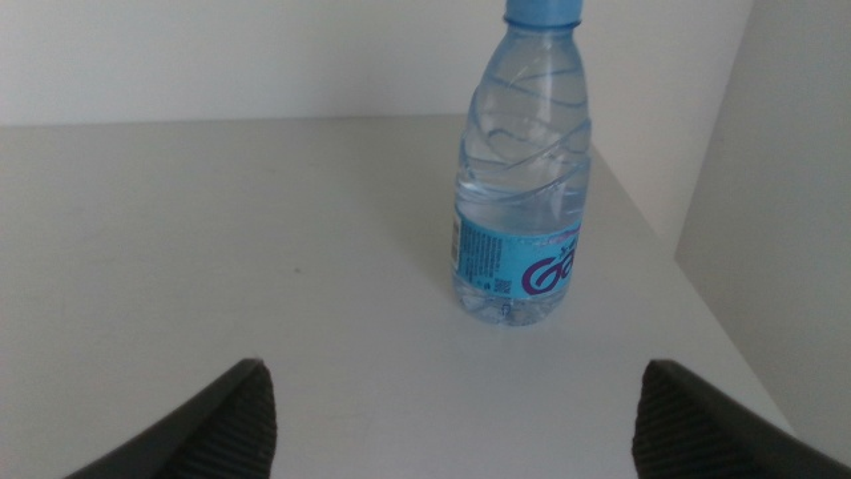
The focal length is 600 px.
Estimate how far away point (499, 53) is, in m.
0.26
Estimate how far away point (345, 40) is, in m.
0.51
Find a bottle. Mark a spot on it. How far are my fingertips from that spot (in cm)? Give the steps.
Where the fingertips would meet: at (454, 404), depth: about 11.9 cm
Bottle: at (524, 160), depth: about 26.3 cm
Forward = object depth - fingertip depth = 26.3 - 11.9 = 14.4 cm
Right of the fingertips: about 4.0 cm
Down from the fingertips: about -6.8 cm
Distance = sqrt(forward^2 + right^2 + down^2) = sqrt(14.4^2 + 4.0^2 + (-6.8)^2) = 16.4 cm
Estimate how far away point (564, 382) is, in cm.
28.8
